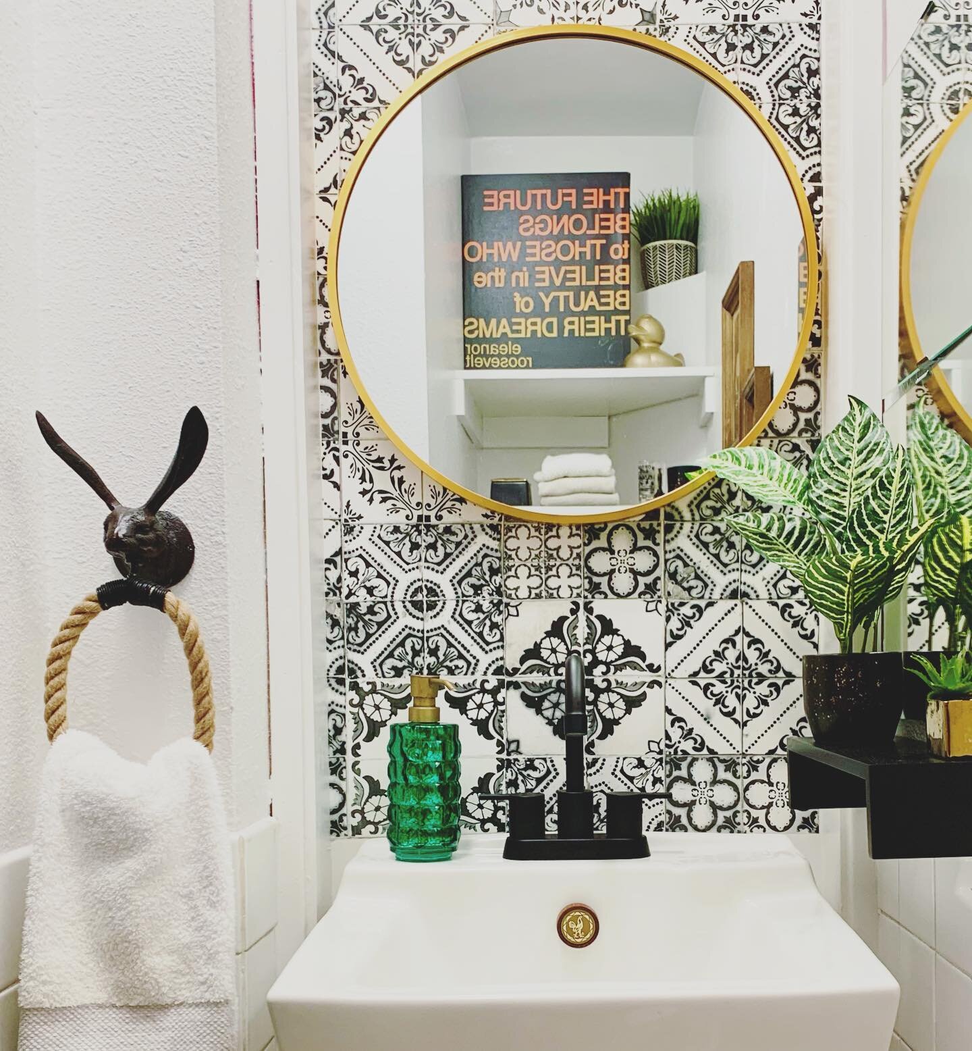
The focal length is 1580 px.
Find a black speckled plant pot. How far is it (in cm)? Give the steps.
Position in the image: (852, 697)
Endpoints: (803, 691), (900, 702)
Span in the image = sqrt((900 - 803)^2 + (702 - 691)^2) = 98 px
Actual span: about 9.8 cm
Distance from the camera = focal length * actual span / span in the image = 1580 * 9.8 / 98 = 158.0 cm
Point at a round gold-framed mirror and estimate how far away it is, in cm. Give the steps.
Position in the image: (609, 340)
Endpoints: (534, 520), (618, 28)
Span in the image = sqrt((618 - 534)^2 + (520 - 28)^2) = 499 px
Actual span: about 58.8 cm
Distance from the camera = focal length * actual span / span in the image = 1580 * 58.8 / 499 = 186.2 cm
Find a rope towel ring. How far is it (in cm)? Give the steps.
Position in the image: (137, 598)
Endpoints: (50, 648), (208, 657)
Span in the image = sqrt((208 - 50)^2 + (657 - 648)^2) = 158 px
Actual span: about 15.0 cm
Distance from the camera = focal length * actual span / span in the image = 1580 * 15.0 / 158 = 150.0 cm
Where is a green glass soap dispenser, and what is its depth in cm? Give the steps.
Position in the image: (424, 778)
Endpoints: (422, 860), (426, 675)
Span in the image = sqrt((426 - 422)^2 + (860 - 675)^2) = 185 px
Actual span: about 20.8 cm
Distance from the camera = focal length * actual span / span in the image = 1580 * 20.8 / 185 = 177.6 cm
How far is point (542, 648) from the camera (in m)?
1.876
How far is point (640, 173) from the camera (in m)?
1.869
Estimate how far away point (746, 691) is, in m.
1.863
